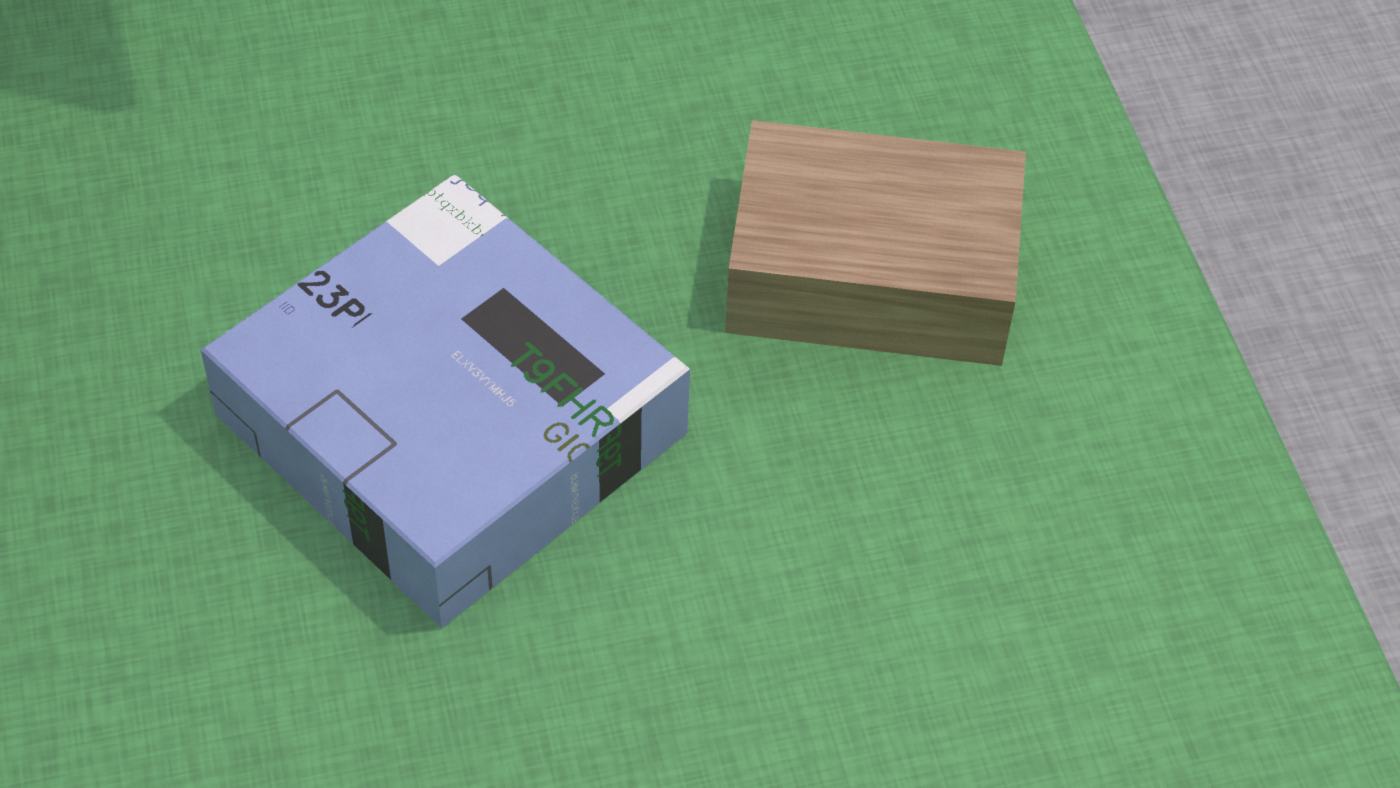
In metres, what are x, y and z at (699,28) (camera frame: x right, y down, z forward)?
(0.000, -0.105, 0.702)

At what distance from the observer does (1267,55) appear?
5.725 ft

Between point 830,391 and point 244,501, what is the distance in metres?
0.150

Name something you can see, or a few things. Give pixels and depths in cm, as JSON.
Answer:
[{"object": "block", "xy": [876, 243], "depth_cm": 62.2}]

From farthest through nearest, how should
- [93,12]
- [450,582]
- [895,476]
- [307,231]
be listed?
[93,12]
[307,231]
[895,476]
[450,582]

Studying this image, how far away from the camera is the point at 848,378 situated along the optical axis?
630 millimetres

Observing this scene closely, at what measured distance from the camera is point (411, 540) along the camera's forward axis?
564 millimetres

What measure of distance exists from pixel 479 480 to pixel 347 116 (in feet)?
0.491

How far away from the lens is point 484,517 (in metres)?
0.568

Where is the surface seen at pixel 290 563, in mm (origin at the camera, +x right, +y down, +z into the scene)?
(-99, 41, 593)

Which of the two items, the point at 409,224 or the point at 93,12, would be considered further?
the point at 93,12

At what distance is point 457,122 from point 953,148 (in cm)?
13.9

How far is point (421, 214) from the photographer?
24.45 inches

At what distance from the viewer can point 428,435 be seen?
1.907 feet

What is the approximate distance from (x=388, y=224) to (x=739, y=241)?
0.089 meters

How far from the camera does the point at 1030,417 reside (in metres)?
0.625

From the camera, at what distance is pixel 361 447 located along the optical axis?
57.9 cm

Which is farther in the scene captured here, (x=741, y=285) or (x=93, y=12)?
(x=93, y=12)
